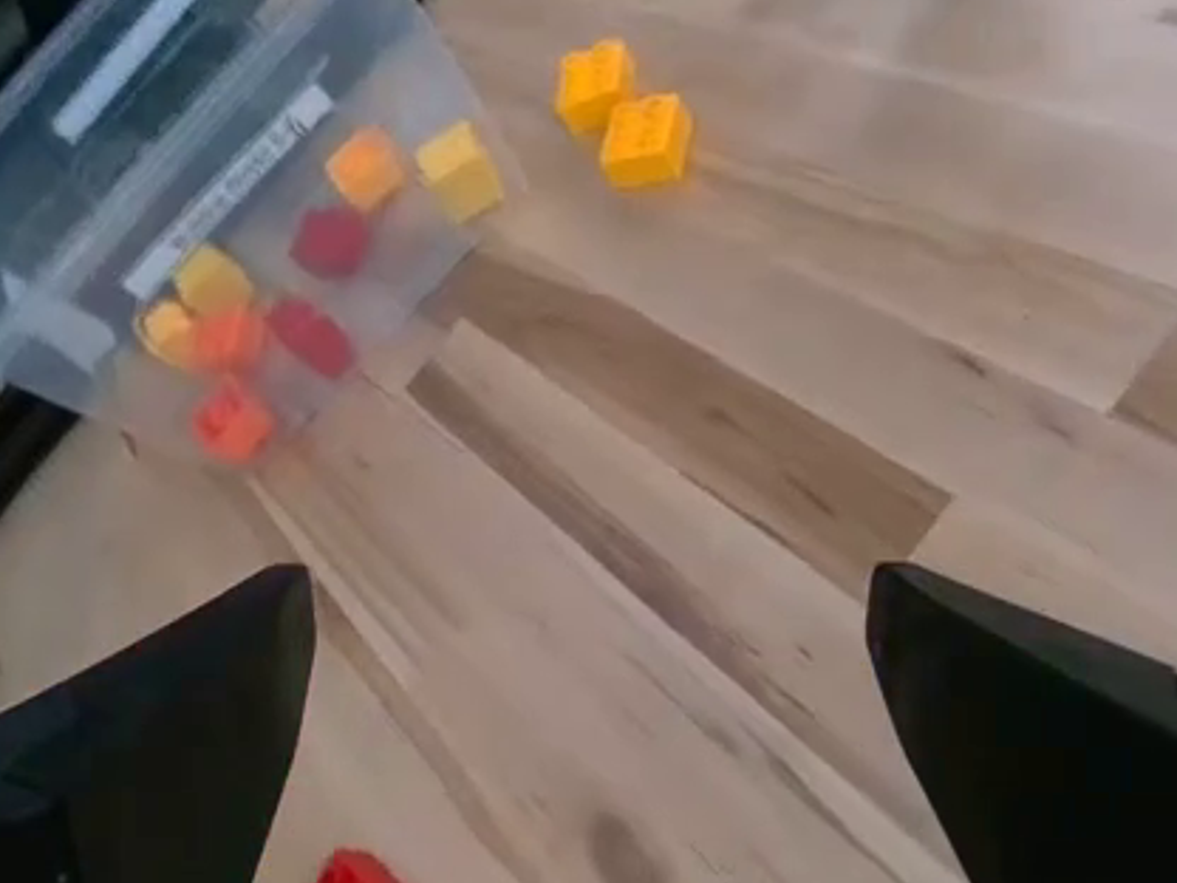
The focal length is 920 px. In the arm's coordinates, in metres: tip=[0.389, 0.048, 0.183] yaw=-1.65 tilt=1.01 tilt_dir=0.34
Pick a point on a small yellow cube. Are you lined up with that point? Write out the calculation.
Small yellow cube: at (646, 145)
Going straight down, the gripper lands at: (936, 810)
Gap right in the image ≈ -0.056 m
Gap up in the image ≈ 0.266 m
Image right, in the arm's axes = (cos(yaw), sin(yaw)) = (cos(-1.65), sin(-1.65)) = (-0.079, -0.997)
Image up, in the arm's axes = (-sin(yaw), cos(yaw)) = (0.997, -0.079)
Move = gap right × image right + gap up × image up = -0.056 × (-0.079, -0.997) + 0.266 × (0.997, -0.079) = (0.270, 0.035) m
Goal = tip + move = (0.389, 0.048) + (0.270, 0.035) = (0.659, 0.083) m
Length of the move = √(0.270² + 0.035²) = 0.272 m
Lined up (within 0.02 m)? 0.272 ≥ 0.02, so no
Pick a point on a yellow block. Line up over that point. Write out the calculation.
Yellow block: at (595, 69)
Going straight down, the gripper lands at: (936, 810)
Gap right in the image ≈ -0.077 m
Gap up in the image ≈ 0.327 m
Image right, in the arm's axes = (cos(yaw), sin(yaw)) = (cos(-1.65), sin(-1.65)) = (-0.079, -0.997)
Image up, in the arm's axes = (-sin(yaw), cos(yaw)) = (0.997, -0.079)
Move = gap right × image right + gap up × image up = -0.077 × (-0.079, -0.997) + 0.327 × (0.997, -0.079) = (0.332, 0.051) m
Goal = tip + move = (0.389, 0.048) + (0.332, 0.051) = (0.721, 0.099) m
Length of the move = √(0.332² + 0.051²) = 0.336 m
Lined up before moving (within 0.02 m)? 0.336 ≥ 0.02, so no
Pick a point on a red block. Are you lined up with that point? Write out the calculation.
Red block: at (332, 244)
Going straight down, the gripper lands at: (936, 810)
Gap right in the image ≈ -0.184 m
Gap up in the image ≈ 0.233 m
Image right, in the arm's axes = (cos(yaw), sin(yaw)) = (cos(-1.65), sin(-1.65)) = (-0.079, -0.997)
Image up, in the arm's axes = (-sin(yaw), cos(yaw)) = (0.997, -0.079)
Move = gap right × image right + gap up × image up = -0.184 × (-0.079, -0.997) + 0.233 × (0.997, -0.079) = (0.247, 0.165) m
Goal = tip + move = (0.389, 0.048) + (0.247, 0.165) = (0.636, 0.213) m
Length of the move = √(0.247² + 0.165²) = 0.297 m
Lined up (within 0.02 m)? 0.297 ≥ 0.02, so no
